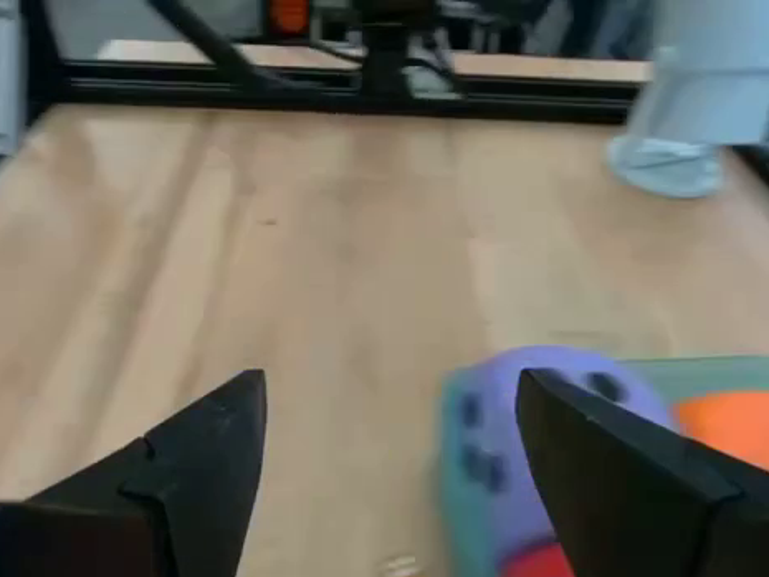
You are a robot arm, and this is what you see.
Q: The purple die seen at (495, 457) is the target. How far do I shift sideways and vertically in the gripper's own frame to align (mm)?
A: right: 51 mm, then down: 76 mm
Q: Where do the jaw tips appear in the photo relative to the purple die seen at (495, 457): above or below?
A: above
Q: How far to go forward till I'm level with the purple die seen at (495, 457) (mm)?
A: approx. 81 mm
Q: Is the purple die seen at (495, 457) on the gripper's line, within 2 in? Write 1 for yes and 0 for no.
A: 0
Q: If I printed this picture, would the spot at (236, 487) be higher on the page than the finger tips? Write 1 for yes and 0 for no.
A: 0
